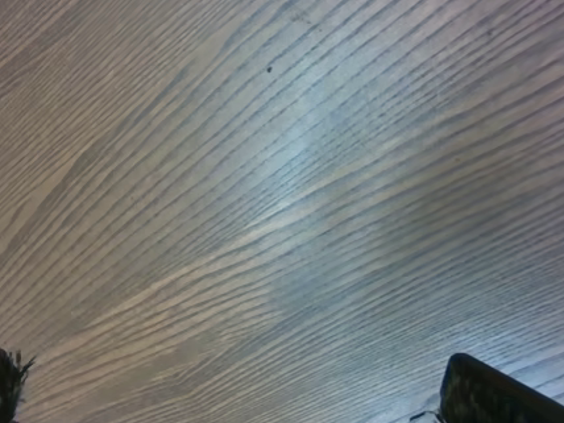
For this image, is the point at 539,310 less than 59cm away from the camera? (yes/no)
Yes.
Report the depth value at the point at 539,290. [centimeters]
~27.7cm.
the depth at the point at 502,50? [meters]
~0.259m.
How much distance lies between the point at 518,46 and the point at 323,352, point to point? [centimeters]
~22.8cm.
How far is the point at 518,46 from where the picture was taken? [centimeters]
~25.7cm.
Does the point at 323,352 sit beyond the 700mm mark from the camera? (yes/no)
No.
